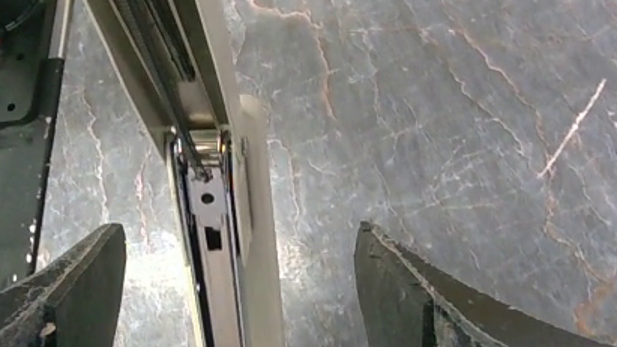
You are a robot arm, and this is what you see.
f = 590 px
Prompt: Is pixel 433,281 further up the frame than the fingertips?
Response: No.

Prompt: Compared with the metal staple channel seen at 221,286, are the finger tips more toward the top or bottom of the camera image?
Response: The finger tips are nearer the top of the camera image than the metal staple channel seen at 221,286.

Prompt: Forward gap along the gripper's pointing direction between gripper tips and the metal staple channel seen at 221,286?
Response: Estimated 13 millimeters.

